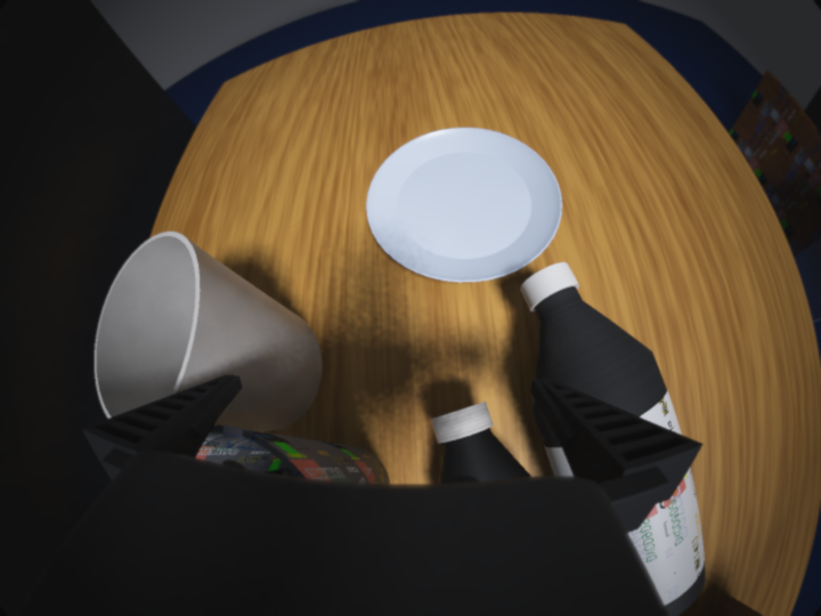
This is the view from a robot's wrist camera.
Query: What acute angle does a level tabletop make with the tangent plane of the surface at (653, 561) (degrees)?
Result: 15 deg
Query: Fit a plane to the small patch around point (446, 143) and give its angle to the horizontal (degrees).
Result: 25 deg
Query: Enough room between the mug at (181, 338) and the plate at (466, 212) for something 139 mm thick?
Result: no
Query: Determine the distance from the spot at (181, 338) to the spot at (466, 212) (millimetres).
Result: 220 mm
